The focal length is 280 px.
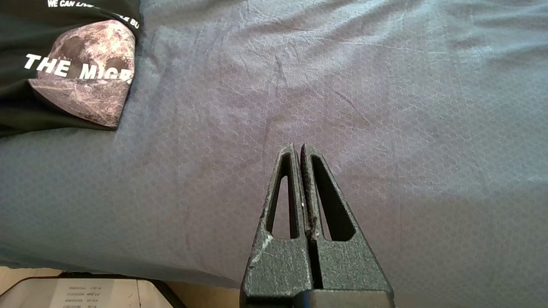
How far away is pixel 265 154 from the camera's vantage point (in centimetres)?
26.7

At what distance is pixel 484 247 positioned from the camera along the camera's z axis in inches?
9.29

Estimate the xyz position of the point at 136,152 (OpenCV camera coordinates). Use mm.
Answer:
(-136, -5, 275)

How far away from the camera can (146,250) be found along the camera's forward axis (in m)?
0.26

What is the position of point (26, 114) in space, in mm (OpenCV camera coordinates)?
(-241, -41, 271)

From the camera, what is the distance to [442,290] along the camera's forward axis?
236 mm

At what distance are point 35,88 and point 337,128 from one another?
295 millimetres

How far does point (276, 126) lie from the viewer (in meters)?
0.28

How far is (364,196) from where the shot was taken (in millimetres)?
250

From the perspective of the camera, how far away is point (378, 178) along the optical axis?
0.26m

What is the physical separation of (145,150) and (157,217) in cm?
6.7

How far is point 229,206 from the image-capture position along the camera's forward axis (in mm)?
255

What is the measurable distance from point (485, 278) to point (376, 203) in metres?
0.11

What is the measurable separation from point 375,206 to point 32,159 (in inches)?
13.03

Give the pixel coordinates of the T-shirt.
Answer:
(81,72)
